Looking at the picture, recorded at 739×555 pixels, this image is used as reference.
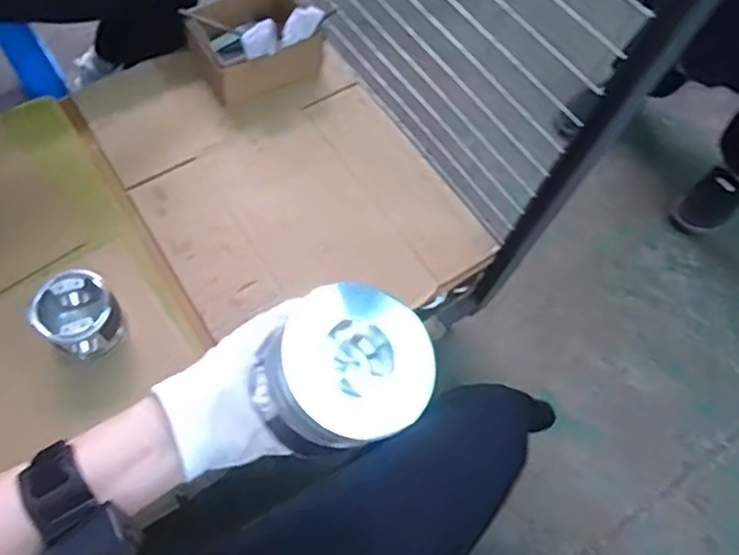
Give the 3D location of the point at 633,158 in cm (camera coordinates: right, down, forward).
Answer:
(66.9, -30.5, 155.0)

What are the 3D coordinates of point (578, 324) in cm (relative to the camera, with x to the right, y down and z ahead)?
(43.1, 9.5, 126.5)

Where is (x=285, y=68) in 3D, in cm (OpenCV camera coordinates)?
(-14.5, -35.8, 99.8)

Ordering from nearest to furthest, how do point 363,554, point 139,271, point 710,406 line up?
1. point 363,554
2. point 139,271
3. point 710,406

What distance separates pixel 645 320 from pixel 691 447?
0.854ft

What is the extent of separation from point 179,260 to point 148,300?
3.01 inches

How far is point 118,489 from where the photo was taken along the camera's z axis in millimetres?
364

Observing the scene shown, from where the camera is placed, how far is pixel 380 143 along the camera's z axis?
3.215ft

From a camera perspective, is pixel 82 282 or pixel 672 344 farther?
pixel 672 344

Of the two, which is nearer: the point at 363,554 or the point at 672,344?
the point at 363,554

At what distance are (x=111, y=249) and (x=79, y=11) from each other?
0.450 meters

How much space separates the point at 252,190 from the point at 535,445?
2.253ft

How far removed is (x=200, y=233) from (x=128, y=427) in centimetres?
55.8

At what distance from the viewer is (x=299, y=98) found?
102.7 cm

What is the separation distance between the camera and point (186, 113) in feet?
3.211

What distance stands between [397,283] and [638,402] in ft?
2.112

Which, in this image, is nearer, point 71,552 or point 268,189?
point 71,552

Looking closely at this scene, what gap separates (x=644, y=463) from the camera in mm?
1197

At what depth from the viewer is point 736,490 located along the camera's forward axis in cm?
116.9

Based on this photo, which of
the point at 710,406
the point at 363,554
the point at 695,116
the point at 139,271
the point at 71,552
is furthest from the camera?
the point at 695,116

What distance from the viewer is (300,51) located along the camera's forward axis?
3.282ft

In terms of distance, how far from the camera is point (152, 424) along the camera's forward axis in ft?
1.244

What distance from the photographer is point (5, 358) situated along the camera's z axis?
0.816 metres
